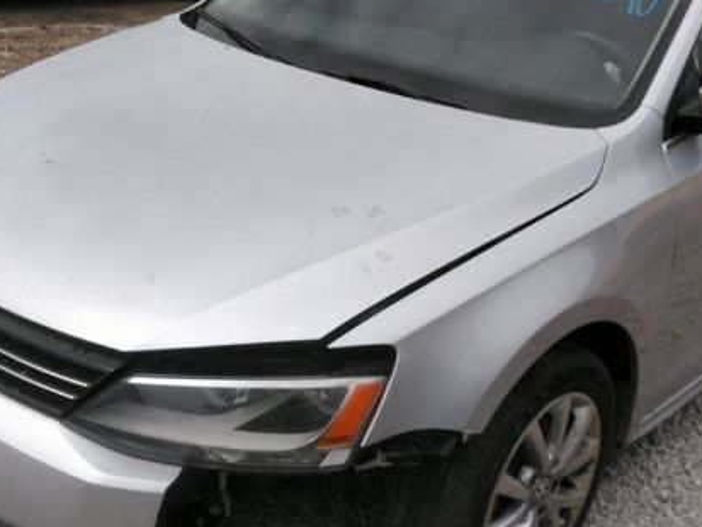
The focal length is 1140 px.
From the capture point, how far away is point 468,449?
2.39 meters

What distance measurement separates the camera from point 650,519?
3151 millimetres

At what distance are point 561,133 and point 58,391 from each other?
1339 mm

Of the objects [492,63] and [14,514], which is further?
[492,63]

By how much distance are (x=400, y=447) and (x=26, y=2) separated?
881 centimetres

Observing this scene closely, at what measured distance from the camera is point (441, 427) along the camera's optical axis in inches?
89.2

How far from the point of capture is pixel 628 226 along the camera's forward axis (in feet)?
8.80

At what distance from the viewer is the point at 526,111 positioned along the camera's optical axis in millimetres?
2866

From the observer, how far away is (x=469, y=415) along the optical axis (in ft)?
7.53

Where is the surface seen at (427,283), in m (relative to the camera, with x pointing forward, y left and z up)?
(2.29, -0.15, -0.04)

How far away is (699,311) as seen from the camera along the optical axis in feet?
10.2

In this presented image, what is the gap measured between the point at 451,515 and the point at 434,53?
1.32 meters

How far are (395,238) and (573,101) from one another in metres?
0.80

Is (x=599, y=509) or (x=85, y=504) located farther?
(x=599, y=509)

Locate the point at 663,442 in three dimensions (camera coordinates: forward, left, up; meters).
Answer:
(3.53, -0.98, -0.56)

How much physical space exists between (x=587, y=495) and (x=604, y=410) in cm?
24

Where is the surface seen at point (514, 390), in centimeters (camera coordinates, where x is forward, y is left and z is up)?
(245, -35, -27)

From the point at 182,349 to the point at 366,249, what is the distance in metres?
0.43

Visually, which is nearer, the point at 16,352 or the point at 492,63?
the point at 16,352

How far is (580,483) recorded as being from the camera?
2826mm

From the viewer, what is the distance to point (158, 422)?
7.08 feet
